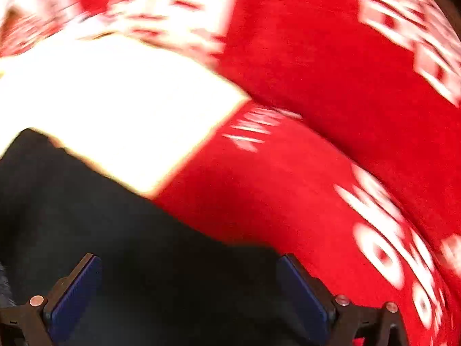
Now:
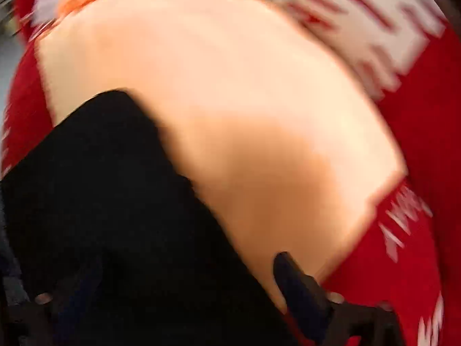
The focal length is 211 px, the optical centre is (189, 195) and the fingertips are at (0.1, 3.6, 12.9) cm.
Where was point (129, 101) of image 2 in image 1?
[35, 133]
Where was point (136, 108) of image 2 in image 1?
[41, 135]
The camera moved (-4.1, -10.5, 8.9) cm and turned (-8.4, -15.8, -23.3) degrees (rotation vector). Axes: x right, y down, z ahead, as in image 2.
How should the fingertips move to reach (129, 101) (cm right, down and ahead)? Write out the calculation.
In image 1: (35, 133)
Lens distortion: too large to triangulate
Depth ≈ 14.3 cm
Right of the camera ≈ -4.5 cm
Down from the camera ≈ -7.1 cm
From the fingertips = (right, down, depth) − fingertips = (-4.5, -7.1, 14.3) − (0.1, 3.6, 12.9) = (-4.6, -10.7, 1.4) cm
Between the fingers? no
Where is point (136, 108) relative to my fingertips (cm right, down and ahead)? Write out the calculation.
In image 1: (41, 135)
Lens distortion: too large to triangulate
Depth ≈ 14.2 cm
Right of the camera ≈ -3.9 cm
Down from the camera ≈ -6.5 cm
From the fingertips = (right, down, depth) − fingertips = (-3.9, -6.5, 14.2) − (0.1, 3.6, 12.9) = (-4.0, -10.1, 1.3) cm
Between the fingers? no
